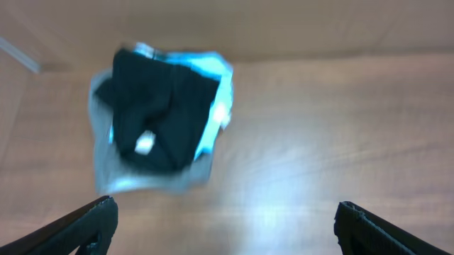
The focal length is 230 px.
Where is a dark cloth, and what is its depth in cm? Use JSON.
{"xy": [158, 95], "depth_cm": 39.1}
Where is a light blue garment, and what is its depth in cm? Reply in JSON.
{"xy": [207, 63], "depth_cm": 47.2}
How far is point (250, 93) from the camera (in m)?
0.586
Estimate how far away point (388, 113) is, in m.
0.561
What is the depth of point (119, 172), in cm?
43.5
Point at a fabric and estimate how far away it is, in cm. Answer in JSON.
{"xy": [118, 177], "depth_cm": 43.6}
